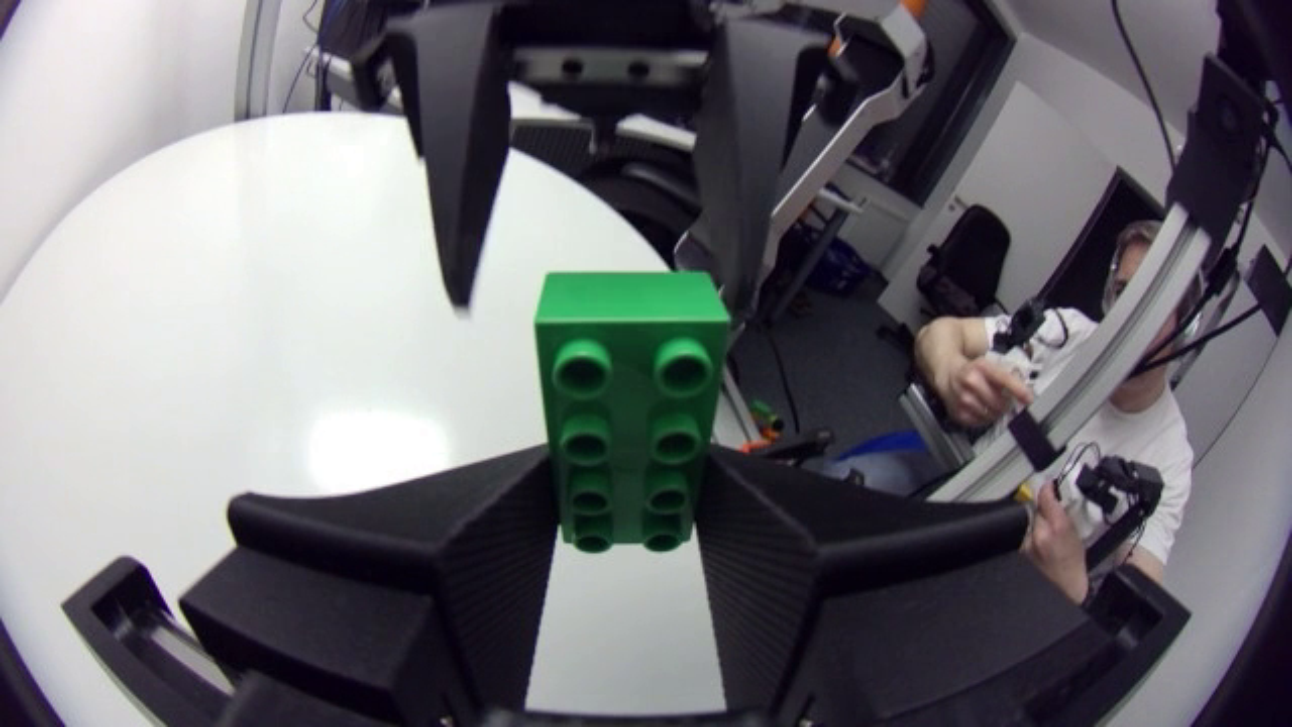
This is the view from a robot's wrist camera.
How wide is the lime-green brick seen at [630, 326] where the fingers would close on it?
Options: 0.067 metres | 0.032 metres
0.032 metres
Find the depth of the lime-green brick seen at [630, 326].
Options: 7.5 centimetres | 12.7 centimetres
7.5 centimetres
